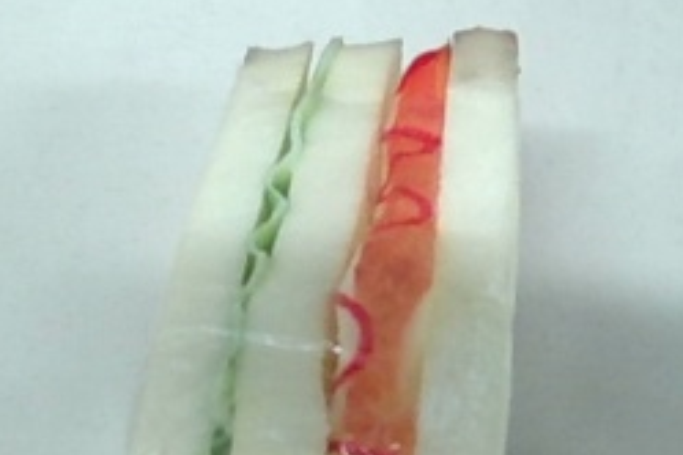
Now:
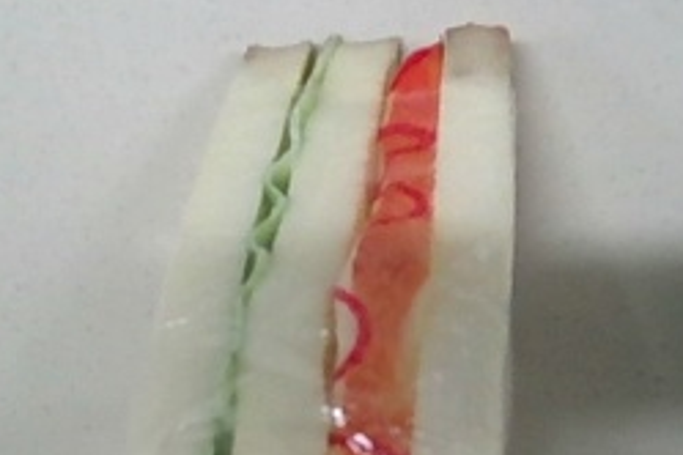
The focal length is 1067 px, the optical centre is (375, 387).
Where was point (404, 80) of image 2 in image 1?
moved
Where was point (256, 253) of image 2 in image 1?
moved
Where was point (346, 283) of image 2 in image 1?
moved
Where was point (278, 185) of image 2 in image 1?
moved
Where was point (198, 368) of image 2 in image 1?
moved
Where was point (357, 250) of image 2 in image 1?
moved
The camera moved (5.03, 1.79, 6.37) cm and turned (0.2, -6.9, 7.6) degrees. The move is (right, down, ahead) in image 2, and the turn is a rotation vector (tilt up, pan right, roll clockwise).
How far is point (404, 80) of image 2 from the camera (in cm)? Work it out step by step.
Same point in image 1: it moved, so can't triangulate
Depth ≈ 17.4 cm
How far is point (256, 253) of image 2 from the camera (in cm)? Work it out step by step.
Same point in image 1: it moved, so can't triangulate
Depth ≈ 15.6 cm
